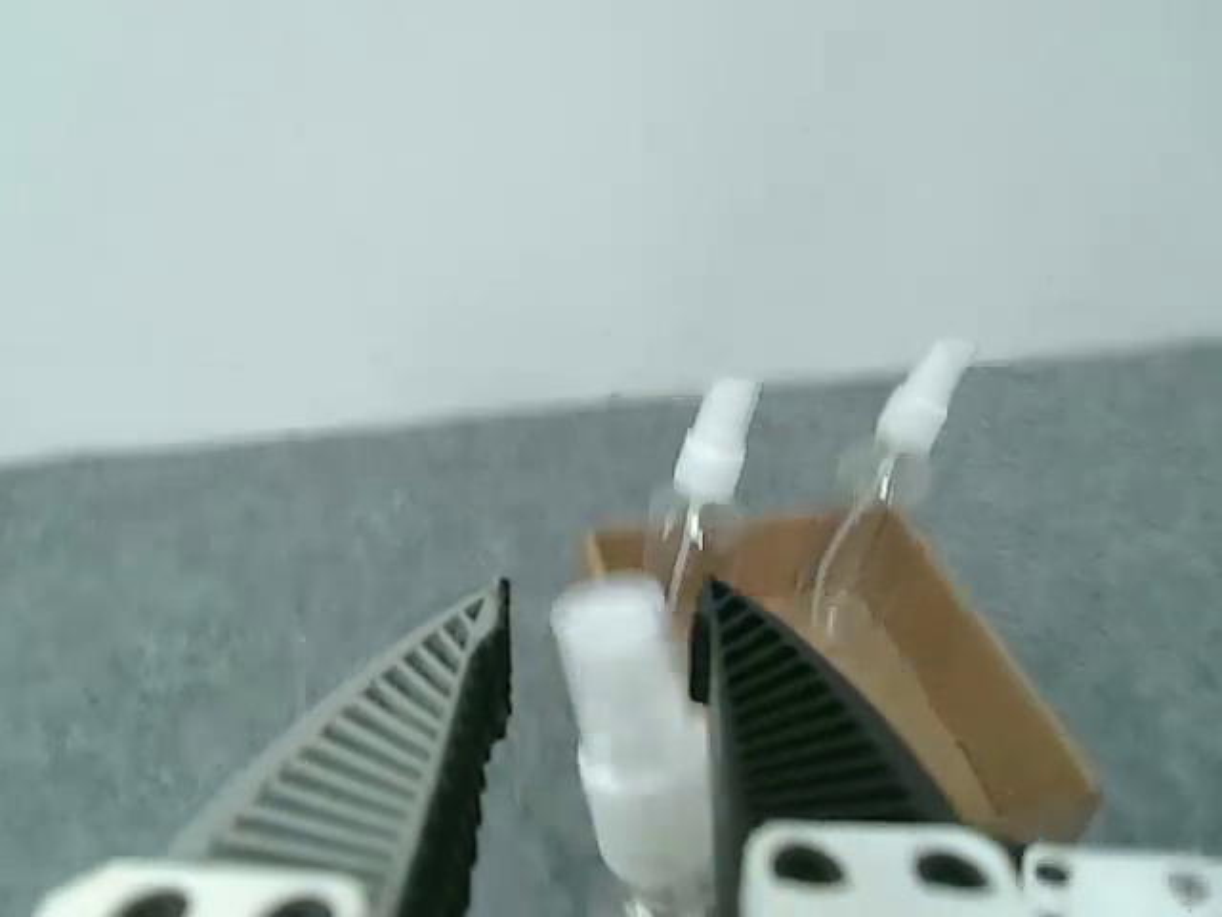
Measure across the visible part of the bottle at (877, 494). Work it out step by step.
Physical size ≈ 13.4 cm
Edges: (830, 636), (924, 355)
Size in pixels = √((924 - 830)² + (636 - 355)²) = 296 px
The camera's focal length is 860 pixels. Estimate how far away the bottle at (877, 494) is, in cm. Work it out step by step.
Depth = focal length · physical size / size in pixels = 860 · 13.4 / 296 = 38.9 cm
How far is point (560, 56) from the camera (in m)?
0.42
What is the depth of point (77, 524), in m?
0.42
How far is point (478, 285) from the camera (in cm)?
47.6
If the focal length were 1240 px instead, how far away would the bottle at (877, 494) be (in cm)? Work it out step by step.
Depth = focal length · physical size / size in pixels = 1240 · 13.4 / 296 = 56.1 cm
